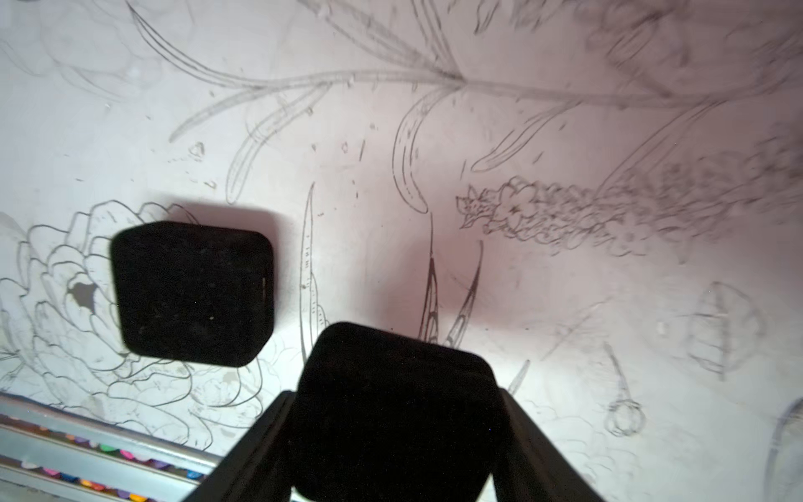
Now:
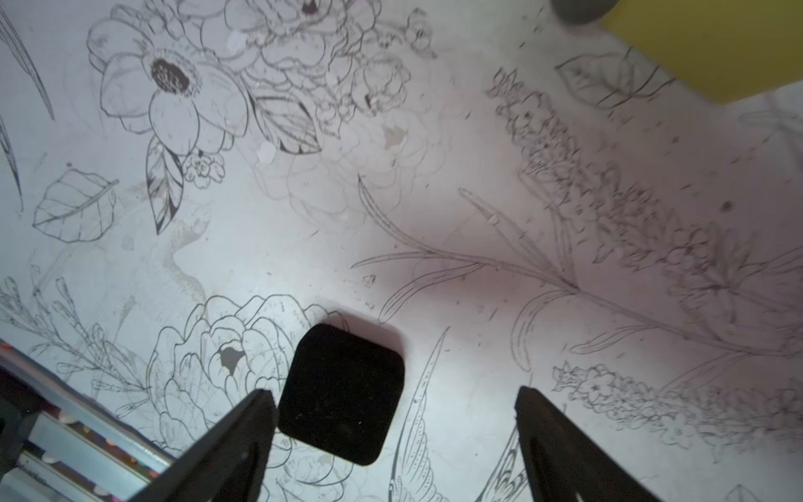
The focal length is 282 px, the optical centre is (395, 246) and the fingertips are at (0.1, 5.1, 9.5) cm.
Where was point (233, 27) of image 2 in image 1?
out of view
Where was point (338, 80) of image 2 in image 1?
out of view
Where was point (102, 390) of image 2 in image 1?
out of view
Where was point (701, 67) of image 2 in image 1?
out of view
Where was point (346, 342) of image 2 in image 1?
[159, 229]
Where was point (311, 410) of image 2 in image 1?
[152, 319]
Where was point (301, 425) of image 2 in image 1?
[149, 339]
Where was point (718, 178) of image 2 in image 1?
out of view
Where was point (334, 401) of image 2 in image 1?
[172, 301]
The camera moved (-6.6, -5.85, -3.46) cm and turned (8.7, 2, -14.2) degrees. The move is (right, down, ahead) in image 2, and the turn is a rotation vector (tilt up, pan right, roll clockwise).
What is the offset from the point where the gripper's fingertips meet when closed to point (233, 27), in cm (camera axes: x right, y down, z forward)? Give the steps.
Same point in image 1: out of view, so can't triangulate
Depth by eye ≈ 15.2 cm
Right of the camera ≈ -8.8 cm
Down from the camera ≈ -11.0 cm
From the fingertips = (right, down, depth) - fingertips = (-8.8, -11.0, 15.2) - (0.1, 5.1, 9.5) = (-8.9, -16.1, 5.7) cm
Between the fingers? no
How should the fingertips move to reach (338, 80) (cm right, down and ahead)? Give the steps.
Same point in image 1: out of view, so can't triangulate
Depth by eye ≈ 15.2 cm
Right of the camera ≈ -3.1 cm
Down from the camera ≈ -8.3 cm
From the fingertips = (right, down, depth) - fingertips = (-3.1, -8.3, 15.2) - (0.1, 5.1, 9.5) = (-3.2, -13.4, 5.7) cm
Between the fingers? no
